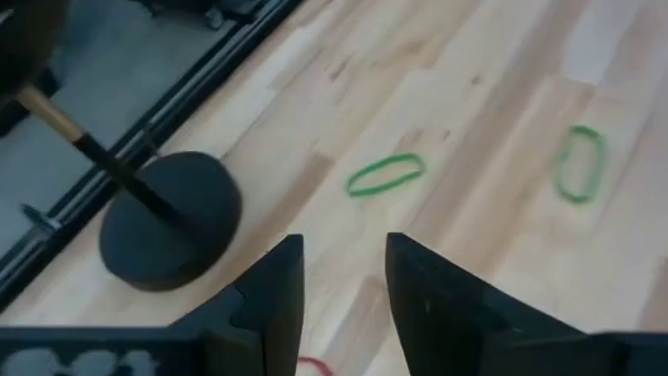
Nearer to camera: the spot at 3,221, or the spot at 517,153? The spot at 517,153.
Is the spot at 167,13 nearer the camera than the spot at 641,187 is? No.
What is the depth value of the spot at 297,84? Approximately 19.9 in.
